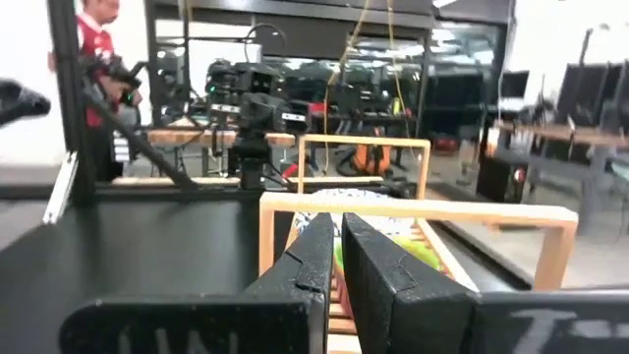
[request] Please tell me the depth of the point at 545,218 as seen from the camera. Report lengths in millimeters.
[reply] The point at 545,218 sits about 244 millimeters away.
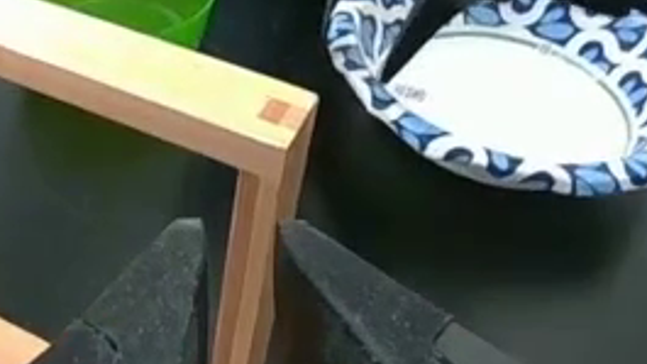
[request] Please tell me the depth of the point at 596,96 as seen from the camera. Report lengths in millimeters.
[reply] The point at 596,96 sits about 461 millimeters away.
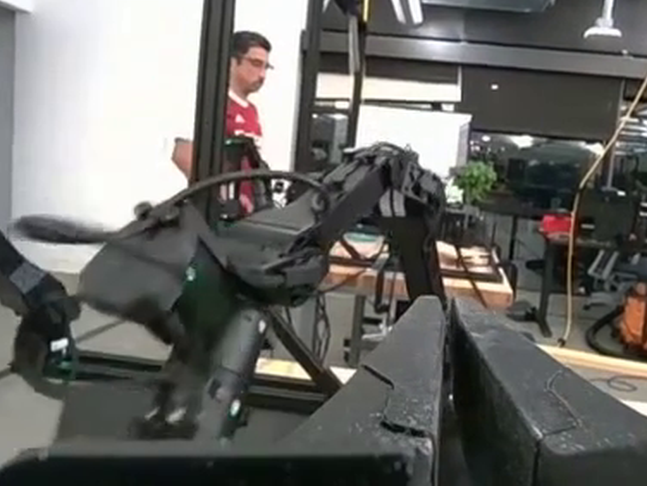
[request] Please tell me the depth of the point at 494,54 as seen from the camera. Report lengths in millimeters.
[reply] The point at 494,54 sits about 4107 millimeters away.
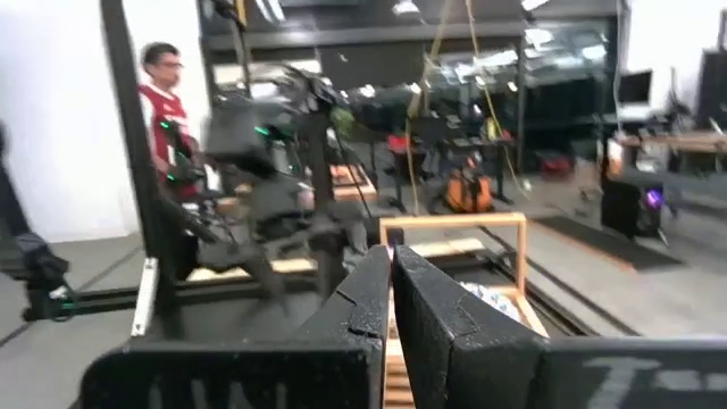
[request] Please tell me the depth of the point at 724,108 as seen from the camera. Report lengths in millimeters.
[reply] The point at 724,108 sits about 3106 millimeters away.
